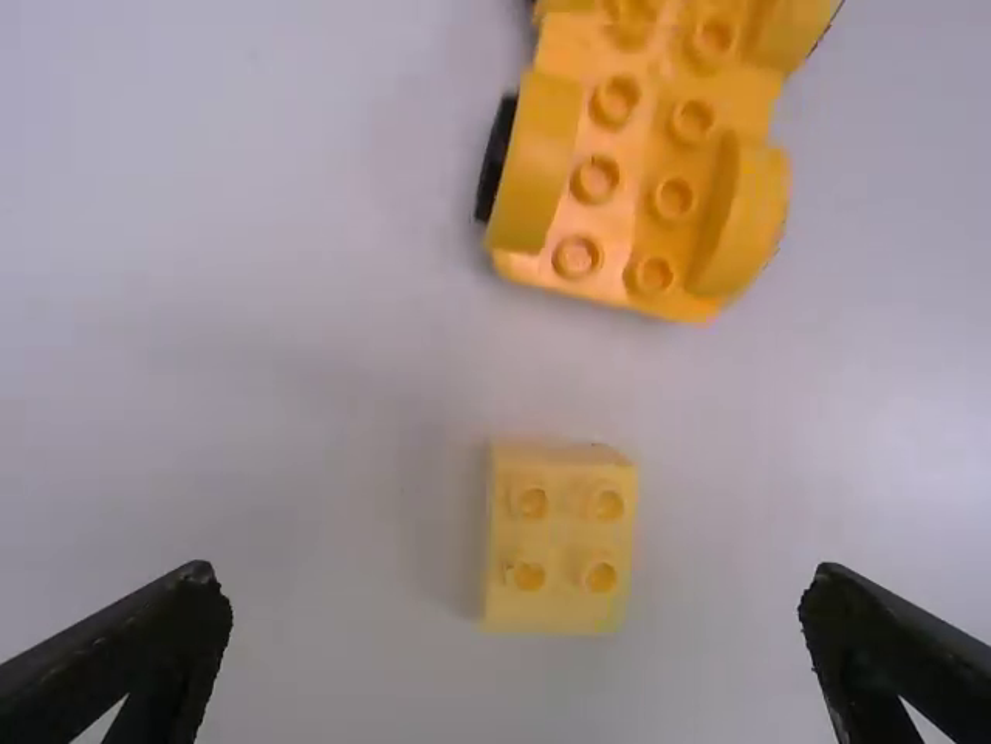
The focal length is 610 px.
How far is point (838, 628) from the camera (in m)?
0.09
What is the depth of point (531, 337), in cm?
14.7
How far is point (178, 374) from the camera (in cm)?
13.7
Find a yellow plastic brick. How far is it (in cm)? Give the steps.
Pixel: (562, 499)
Edges: (555, 633), (564, 446)
Size in pixels = √((564 - 555)² + (633 - 446)²) = 187 px
Real size ≈ 4.2 cm
Depth = focal length · real size / size in pixels = 610 · 4.2 / 187 = 13.7 cm
